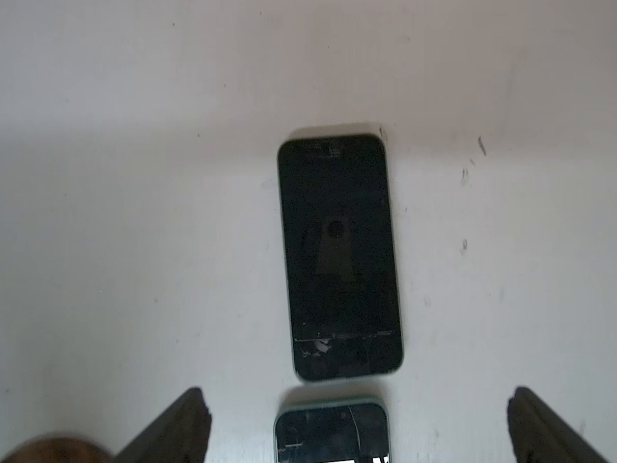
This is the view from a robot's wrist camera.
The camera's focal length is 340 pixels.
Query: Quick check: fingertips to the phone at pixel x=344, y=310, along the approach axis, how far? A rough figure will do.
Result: ~107 mm
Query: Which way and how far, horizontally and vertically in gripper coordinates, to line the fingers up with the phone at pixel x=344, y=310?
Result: left: 6 mm / down: 64 mm
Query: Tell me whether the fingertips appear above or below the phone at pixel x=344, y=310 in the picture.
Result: below
